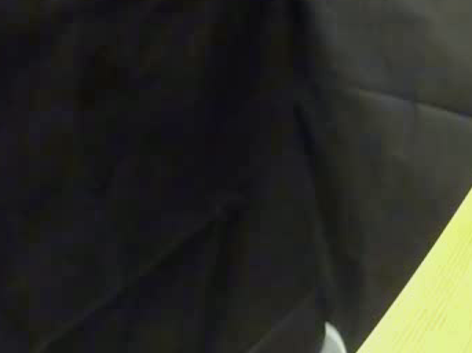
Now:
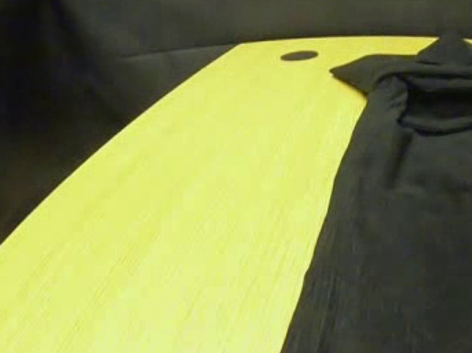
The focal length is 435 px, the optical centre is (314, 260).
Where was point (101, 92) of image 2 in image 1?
[311, 119]
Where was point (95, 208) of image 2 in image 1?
out of view
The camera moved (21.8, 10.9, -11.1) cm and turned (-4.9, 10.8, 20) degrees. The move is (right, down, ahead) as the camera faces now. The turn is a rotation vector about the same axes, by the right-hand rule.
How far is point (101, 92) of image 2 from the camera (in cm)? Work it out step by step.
Match in image 1: (311, 119)
Lens distortion: too large to triangulate
Depth ≈ 80.4 cm
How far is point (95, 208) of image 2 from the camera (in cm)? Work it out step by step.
Match in image 1: out of view, so can't triangulate
Depth ≈ 27.9 cm
